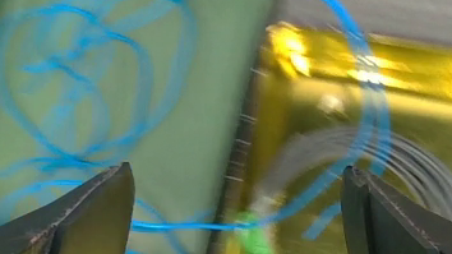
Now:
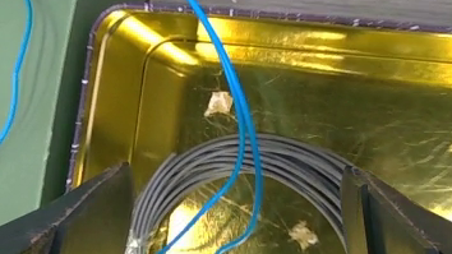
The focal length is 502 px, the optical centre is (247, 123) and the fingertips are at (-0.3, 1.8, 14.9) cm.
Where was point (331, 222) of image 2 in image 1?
[420, 198]
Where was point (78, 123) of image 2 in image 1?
[254, 102]
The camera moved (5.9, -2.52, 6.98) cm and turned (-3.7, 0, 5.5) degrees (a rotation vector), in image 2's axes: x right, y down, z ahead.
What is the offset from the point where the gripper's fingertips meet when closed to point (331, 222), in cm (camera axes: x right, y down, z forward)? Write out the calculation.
Match in image 1: (420, 198)
Lens distortion: small
Without the rotation = (420, 198) rotated by (3.7, 0, -5.5) degrees = (424, 148)
Shift in x = 424 - 331 = 93 px
Pixels from centre = 424 - 247 = 177 px
Depth = (focal length * move right - pixels from centre * move ahead) / shift = (502 * 5.9 - 177 * 6.98) / 93 = (2961.8 - 1235.46) / 93 = 1726.34 / 93 = 18.6 cm
Right of the camera = (x - centre x) * depth / focal length = (331 - 247) * 18.6 / 502 = 3.1 cm
Down from the camera = (y - centre y) * depth / focal length = (222 - 123) * 18.6 / 502 = 3.7 cm
From the fingertips = (right, down, depth) - fingertips = (3.1, 3.7, 18.6) - (-0.3, 1.8, 14.9) = (3.4, 1.9, 3.7) cm
If I closed now, would that point be between the fingertips? no
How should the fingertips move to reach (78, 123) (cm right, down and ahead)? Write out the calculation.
Match in image 1: (254, 102)
Lens distortion: small
Without the rotation = (254, 102) rotated by (3.7, 0, -5.5) degrees = (250, 69)
Shift in x = 250 - 78 = 172 px
Pixels from centre = 250 - 247 = 3 px
Depth = (focal length * move right - pixels from centre * move ahead) / shift = (502 * 5.9 - 3 * 6.98) / 172 = (2961.8 - 20.94) / 172 = 2940.86 / 172 = 17.1 cm
Right of the camera = (x - centre x) * depth / focal length = (78 - 247) * 17.1 / 502 = -5.8 cm
Down from the camera = (y - centre y) * depth / focal length = (123 - 123) * 17.1 / 502 = 0.0 cm
From the fingertips = (right, down, depth) - fingertips = (-5.8, 0.0, 17.1) - (-0.3, 1.8, 14.9) = (-5.5, -1.8, 2.2) cm
If I closed now, would that point be between the fingertips? no
